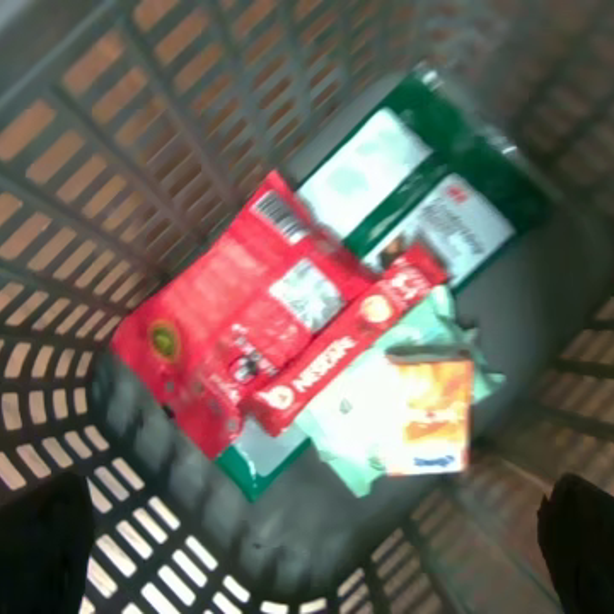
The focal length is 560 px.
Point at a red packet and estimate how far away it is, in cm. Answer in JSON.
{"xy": [415, 273], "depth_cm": 36.9}
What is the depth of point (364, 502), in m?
0.381
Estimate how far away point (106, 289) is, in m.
0.340
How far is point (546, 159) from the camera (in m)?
0.392
